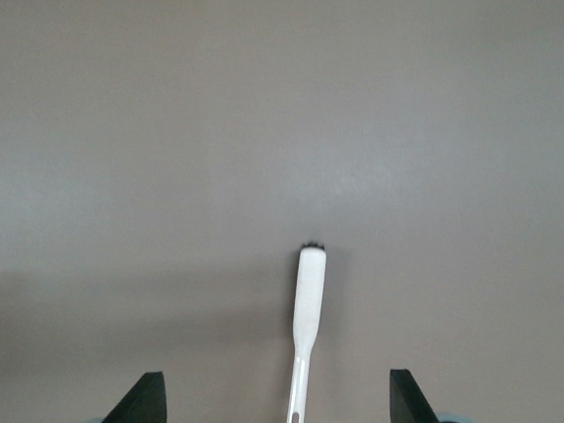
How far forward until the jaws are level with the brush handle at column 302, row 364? 37.4 cm
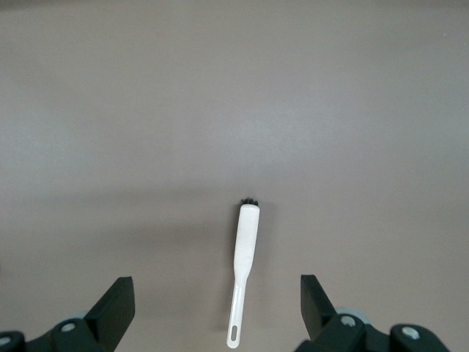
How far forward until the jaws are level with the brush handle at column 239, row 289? 37.5 cm
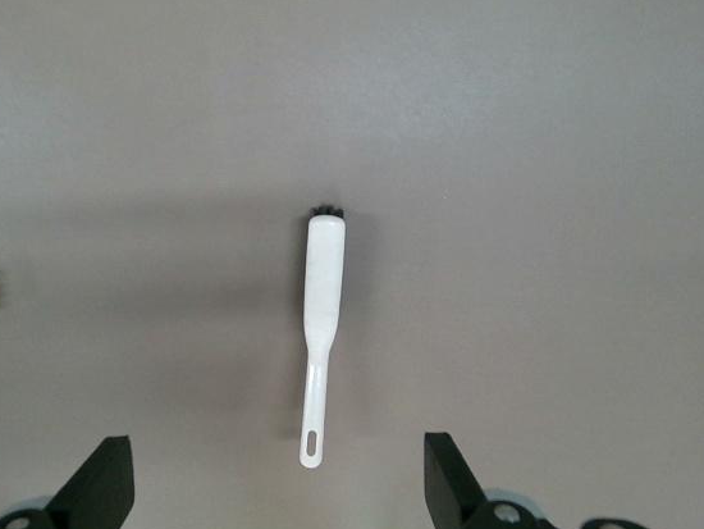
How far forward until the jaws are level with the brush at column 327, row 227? 36.1 cm
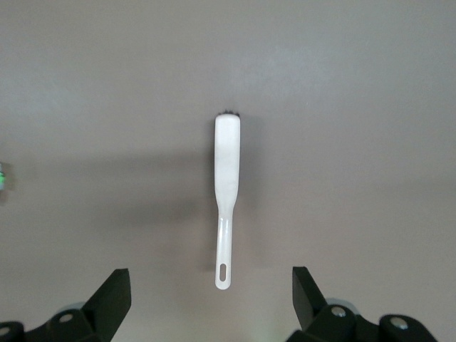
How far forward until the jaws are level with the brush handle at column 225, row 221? 29.2 cm
